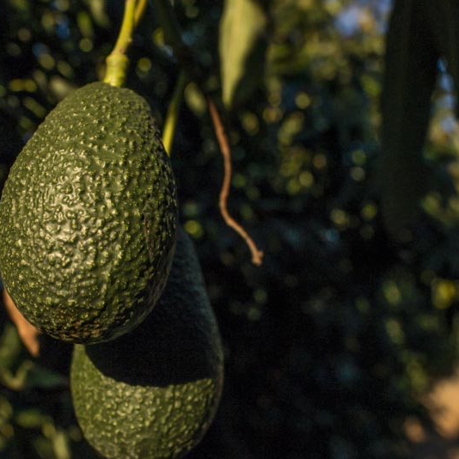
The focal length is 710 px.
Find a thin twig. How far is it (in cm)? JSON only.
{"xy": [226, 184], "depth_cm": 30.0}
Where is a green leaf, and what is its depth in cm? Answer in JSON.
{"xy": [406, 97], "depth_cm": 35.5}
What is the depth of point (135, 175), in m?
0.25
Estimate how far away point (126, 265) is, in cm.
24.0
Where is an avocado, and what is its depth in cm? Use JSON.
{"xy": [88, 217], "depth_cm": 24.0}
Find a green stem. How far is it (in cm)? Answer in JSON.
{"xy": [174, 113], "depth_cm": 28.6}
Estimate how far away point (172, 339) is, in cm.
28.7
